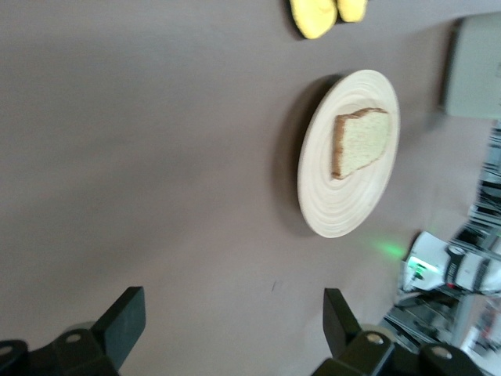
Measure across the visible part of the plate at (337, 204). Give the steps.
Real size ≈ 29.2 cm
Edge pixels: (321, 235), (375, 71)
Size in pixels = √((375 − 321)² + (235 − 71)²) = 173 px
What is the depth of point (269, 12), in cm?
38.6
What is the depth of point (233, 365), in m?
0.54
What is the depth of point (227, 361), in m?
0.53
